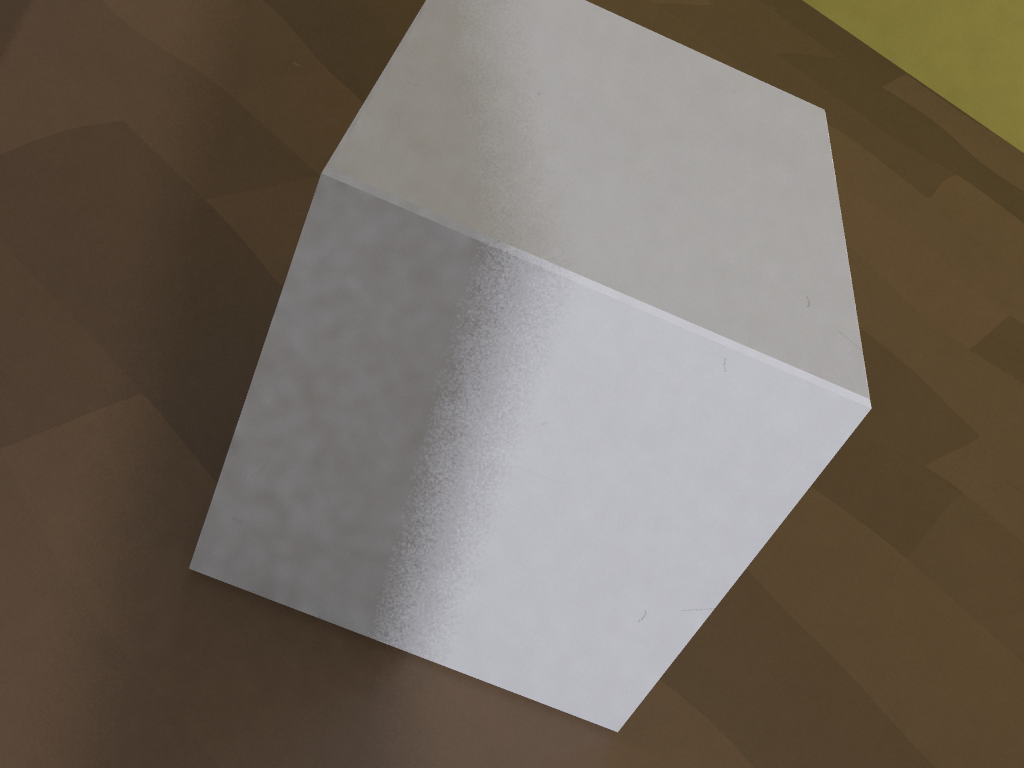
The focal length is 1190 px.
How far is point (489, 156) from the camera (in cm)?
18.1
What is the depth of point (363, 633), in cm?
21.6
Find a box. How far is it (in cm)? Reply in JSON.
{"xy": [545, 355], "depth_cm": 17.3}
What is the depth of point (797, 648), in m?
0.26
